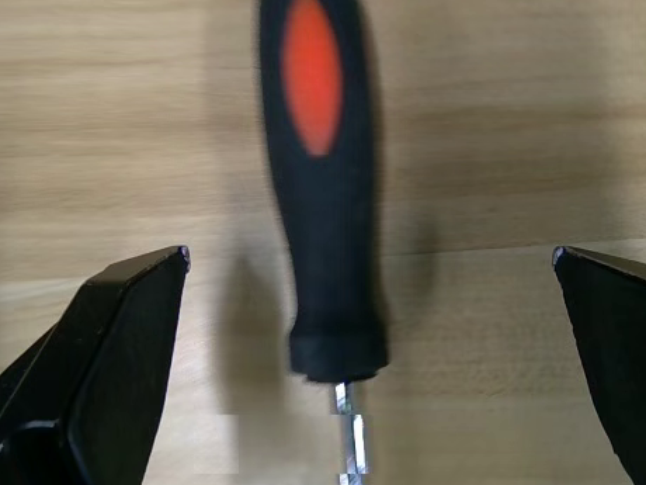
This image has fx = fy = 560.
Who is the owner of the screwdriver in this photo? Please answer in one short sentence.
The photo does not show who owns the screwdriver.

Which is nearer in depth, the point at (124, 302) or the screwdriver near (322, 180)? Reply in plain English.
Going with the point at (124, 302).

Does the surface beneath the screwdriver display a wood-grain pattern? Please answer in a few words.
Yes, it does.

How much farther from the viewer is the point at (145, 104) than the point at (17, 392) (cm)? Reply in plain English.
Around 7.8 cm, I think.

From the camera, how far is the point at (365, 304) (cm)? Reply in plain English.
The depth is 12.3 cm.

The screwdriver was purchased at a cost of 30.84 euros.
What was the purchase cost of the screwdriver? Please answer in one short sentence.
The screwdriver cost 30.84 euros.

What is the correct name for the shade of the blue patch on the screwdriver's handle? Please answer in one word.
Orange-red

